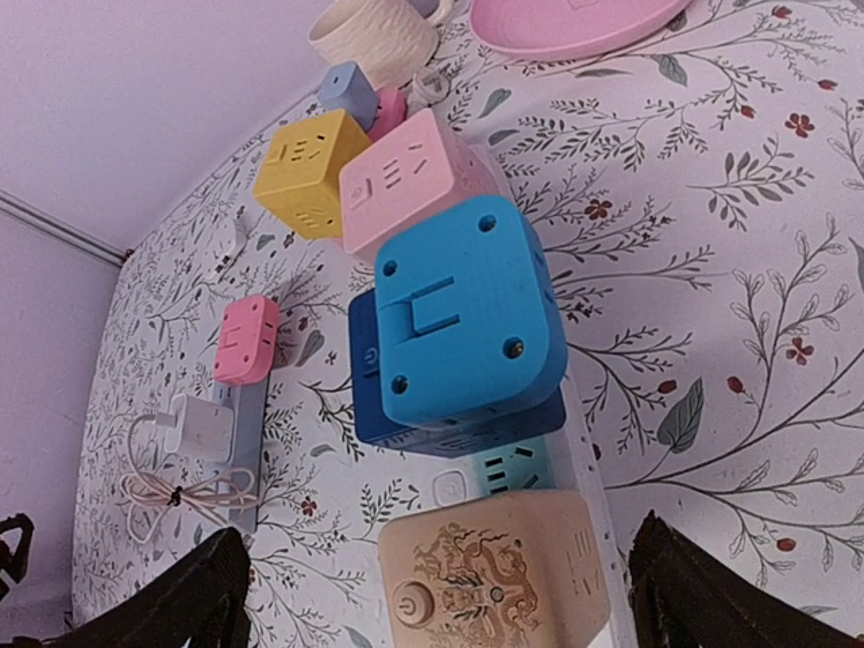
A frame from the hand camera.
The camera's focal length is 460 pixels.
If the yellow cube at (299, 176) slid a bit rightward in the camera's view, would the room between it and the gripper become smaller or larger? smaller
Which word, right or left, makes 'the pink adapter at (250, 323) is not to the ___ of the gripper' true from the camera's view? right
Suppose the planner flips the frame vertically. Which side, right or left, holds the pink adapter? left
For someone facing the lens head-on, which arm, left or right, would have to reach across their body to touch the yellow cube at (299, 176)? left
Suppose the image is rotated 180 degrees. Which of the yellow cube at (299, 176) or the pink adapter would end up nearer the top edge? the pink adapter
